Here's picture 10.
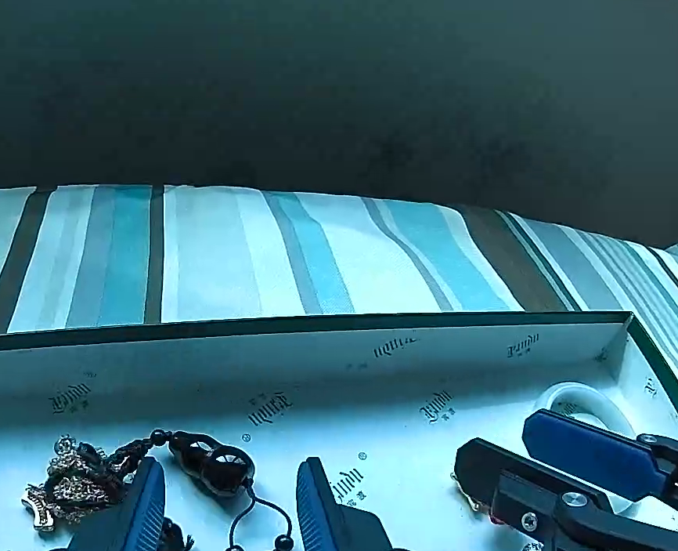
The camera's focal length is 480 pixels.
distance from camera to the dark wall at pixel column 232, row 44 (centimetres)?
46.1 centimeters

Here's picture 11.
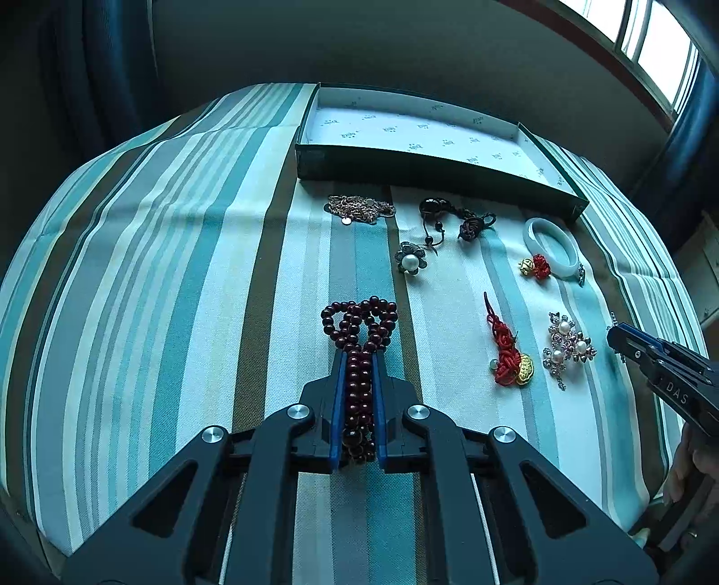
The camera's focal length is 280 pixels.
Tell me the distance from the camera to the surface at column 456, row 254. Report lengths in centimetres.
19.6 centimeters

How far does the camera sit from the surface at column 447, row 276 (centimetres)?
18.4 centimeters

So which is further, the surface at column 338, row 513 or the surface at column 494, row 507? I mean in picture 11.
The surface at column 338, row 513

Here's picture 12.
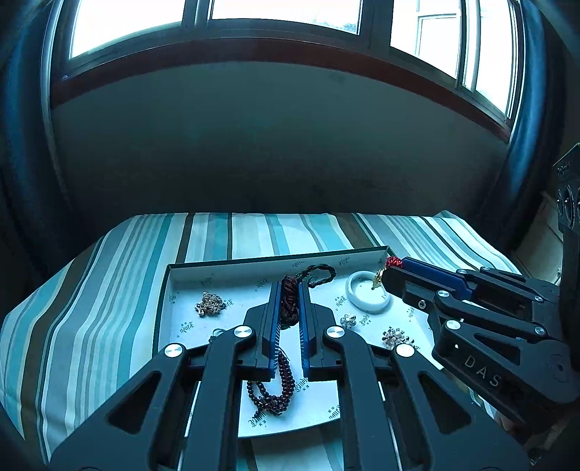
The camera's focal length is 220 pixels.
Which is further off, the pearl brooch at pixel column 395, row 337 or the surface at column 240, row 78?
The surface at column 240, row 78

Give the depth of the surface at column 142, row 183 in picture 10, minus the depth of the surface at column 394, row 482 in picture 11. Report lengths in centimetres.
41.9 centimeters

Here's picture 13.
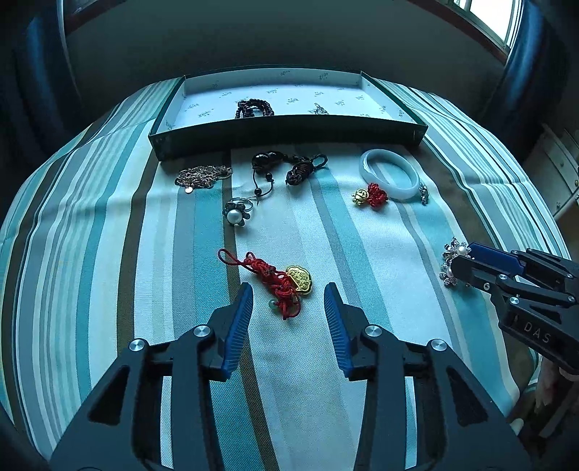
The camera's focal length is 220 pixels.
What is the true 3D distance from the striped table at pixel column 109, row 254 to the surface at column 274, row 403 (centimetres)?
17.0 centimeters

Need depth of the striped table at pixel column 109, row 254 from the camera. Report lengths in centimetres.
14.2 centimeters

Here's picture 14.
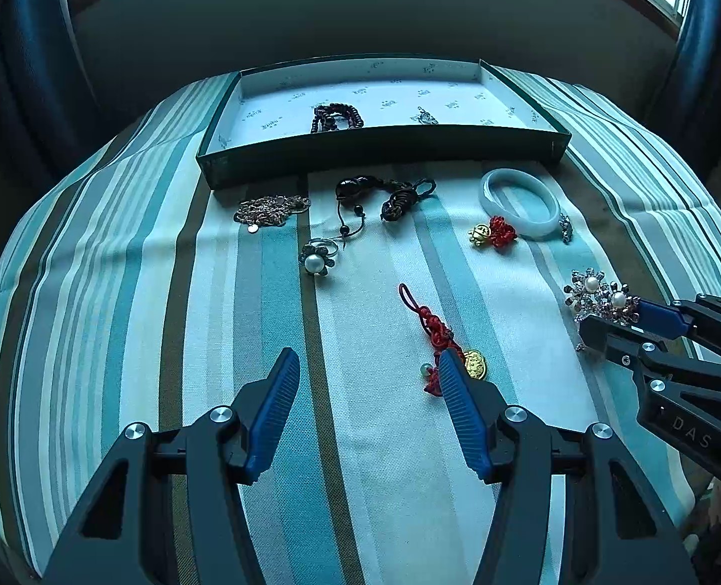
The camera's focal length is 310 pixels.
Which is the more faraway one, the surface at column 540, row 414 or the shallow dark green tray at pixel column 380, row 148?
The shallow dark green tray at pixel column 380, row 148

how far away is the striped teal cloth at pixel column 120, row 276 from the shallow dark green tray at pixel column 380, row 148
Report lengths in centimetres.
22.3 centimeters

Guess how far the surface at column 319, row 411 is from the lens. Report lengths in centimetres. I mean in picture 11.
7.9 centimeters

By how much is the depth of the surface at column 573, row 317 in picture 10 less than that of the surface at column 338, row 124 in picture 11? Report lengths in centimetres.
7.3 centimeters

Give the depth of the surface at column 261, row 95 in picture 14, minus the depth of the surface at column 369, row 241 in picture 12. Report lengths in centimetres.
-11.2 centimeters

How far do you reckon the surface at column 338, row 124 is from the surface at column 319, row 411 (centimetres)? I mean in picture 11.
32.2 centimeters

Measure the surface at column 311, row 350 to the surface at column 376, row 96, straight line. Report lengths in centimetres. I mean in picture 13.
39.0 centimeters

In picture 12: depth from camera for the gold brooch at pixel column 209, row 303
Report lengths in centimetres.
25.1 centimeters

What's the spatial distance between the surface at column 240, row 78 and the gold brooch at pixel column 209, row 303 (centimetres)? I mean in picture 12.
52.1 centimeters

